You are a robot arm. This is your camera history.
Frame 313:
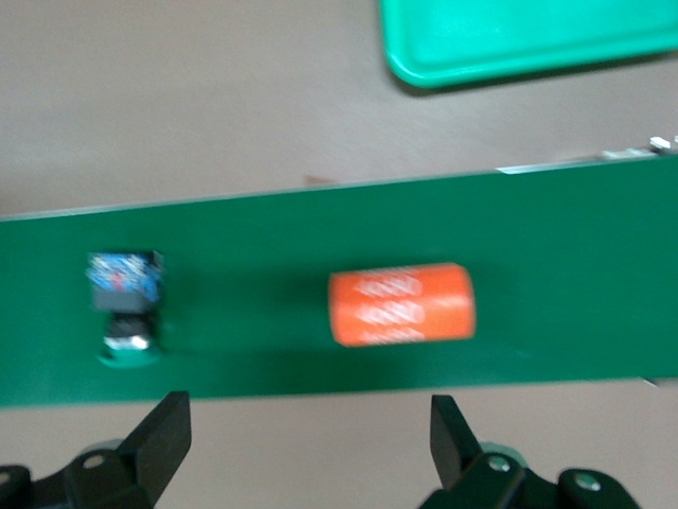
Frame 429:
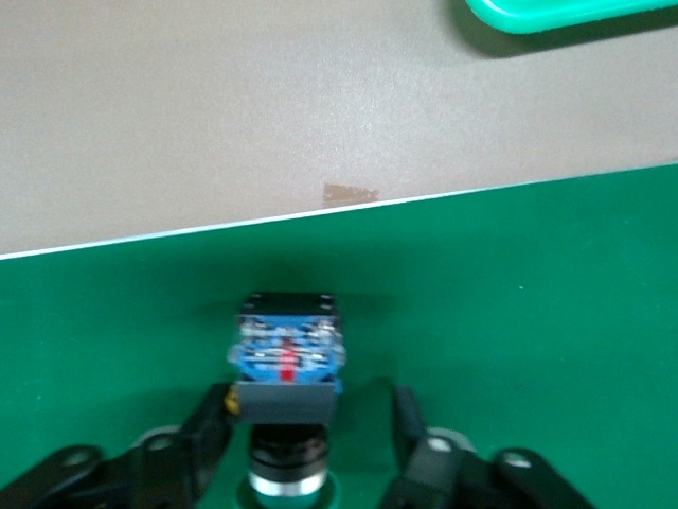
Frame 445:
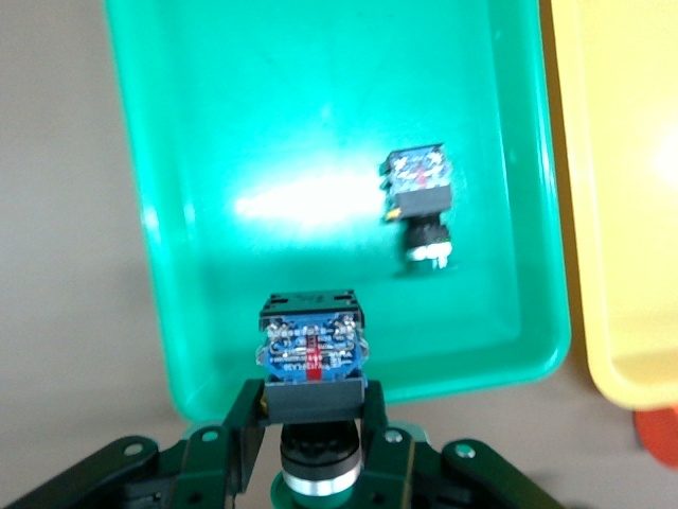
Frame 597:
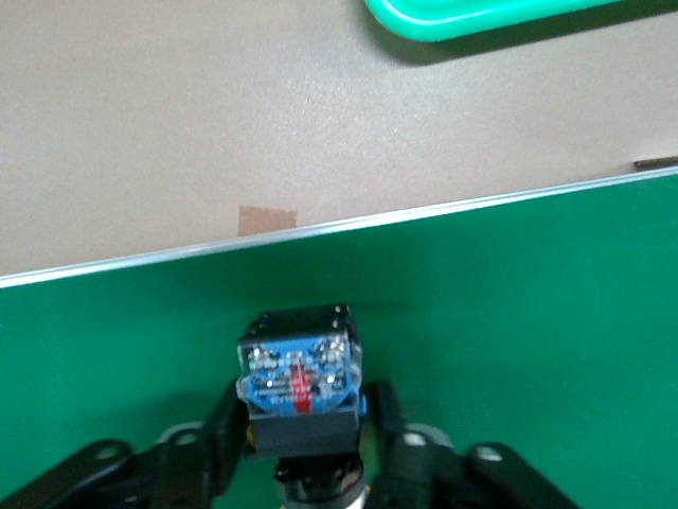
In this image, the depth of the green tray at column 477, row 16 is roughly 0.17 m.
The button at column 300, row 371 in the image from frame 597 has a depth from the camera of 0.12 m.
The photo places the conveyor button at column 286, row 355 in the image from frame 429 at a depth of 0.13 m.
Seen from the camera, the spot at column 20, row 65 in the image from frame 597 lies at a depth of 0.20 m.
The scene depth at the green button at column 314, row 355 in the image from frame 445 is 0.14 m.
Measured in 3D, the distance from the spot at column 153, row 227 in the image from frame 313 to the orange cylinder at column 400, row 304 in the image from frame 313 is 0.18 m.
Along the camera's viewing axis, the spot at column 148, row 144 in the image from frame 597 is 0.20 m out.
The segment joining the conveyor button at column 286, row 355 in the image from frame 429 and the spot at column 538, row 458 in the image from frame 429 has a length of 0.08 m.
